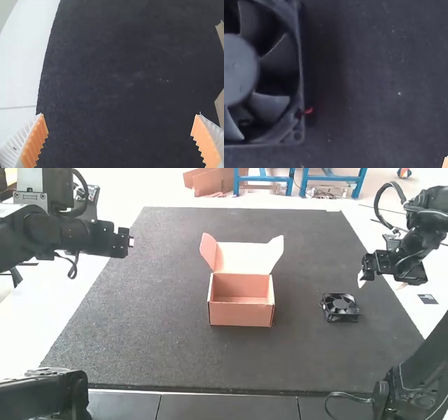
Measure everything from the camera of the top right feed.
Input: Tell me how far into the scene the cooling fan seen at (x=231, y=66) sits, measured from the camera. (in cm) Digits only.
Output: 19.8
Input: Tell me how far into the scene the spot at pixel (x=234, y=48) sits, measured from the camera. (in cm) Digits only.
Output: 19.7
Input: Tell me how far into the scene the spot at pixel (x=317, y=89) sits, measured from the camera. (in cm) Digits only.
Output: 22.9
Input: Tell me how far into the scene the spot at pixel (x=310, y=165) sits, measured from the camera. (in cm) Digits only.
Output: 23.0
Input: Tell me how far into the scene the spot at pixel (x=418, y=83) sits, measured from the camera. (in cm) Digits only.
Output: 23.0
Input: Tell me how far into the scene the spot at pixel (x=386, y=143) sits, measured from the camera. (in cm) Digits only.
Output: 23.0
